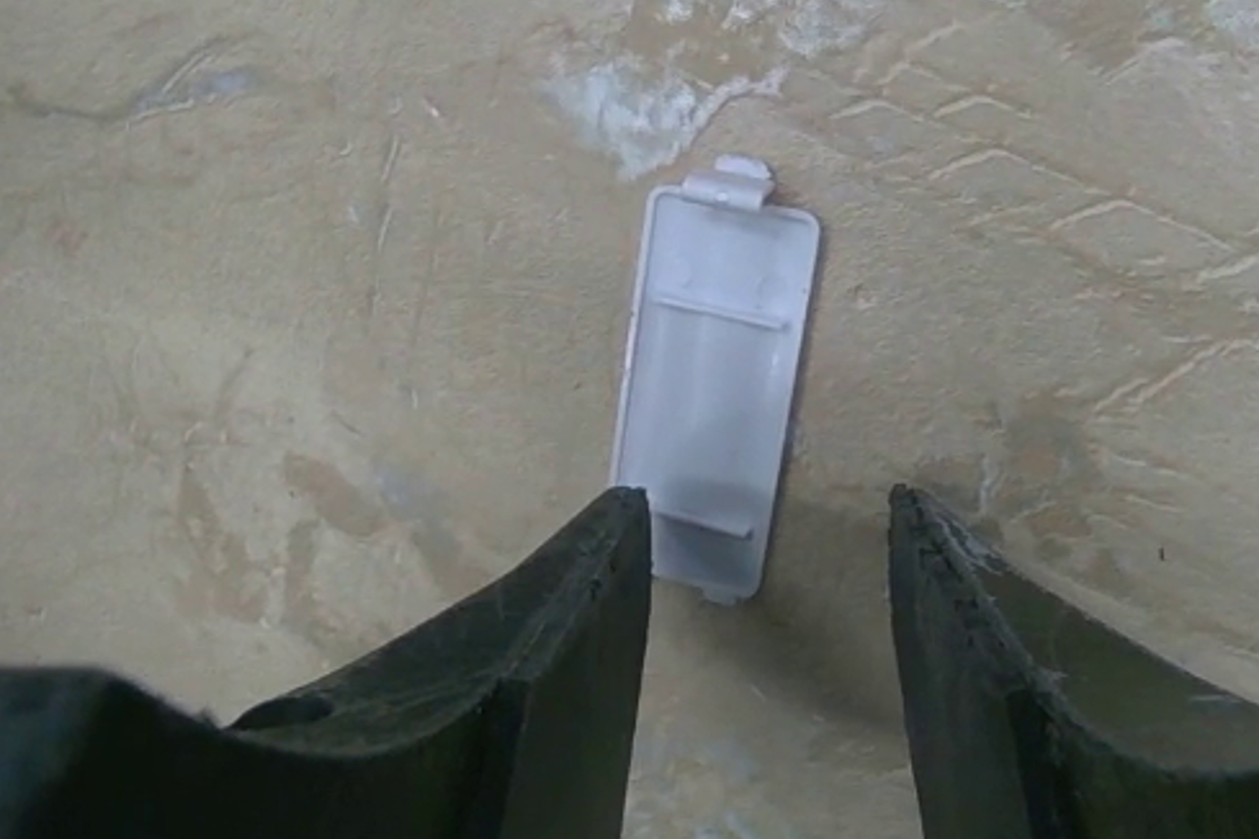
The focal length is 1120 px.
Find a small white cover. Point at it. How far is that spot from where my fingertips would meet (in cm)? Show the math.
Where the fingertips would meet: pixel (768, 520), depth ~ 14.8 cm
Small white cover: pixel (727, 248), depth ~ 14.9 cm
Ahead = object depth - fingertip depth = 14.9 - 14.8 = 0.1 cm
Right of the fingertips ~ -0.5 cm
Down from the fingertips ~ -3.6 cm
Total distance = sqrt(ahead**2 + right**2 + down**2) = sqrt(0.1**2 + (-0.5)**2 + (-3.6)**2) = 3.6 cm
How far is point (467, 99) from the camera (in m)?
0.156
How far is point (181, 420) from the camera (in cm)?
17.9
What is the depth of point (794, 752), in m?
0.164
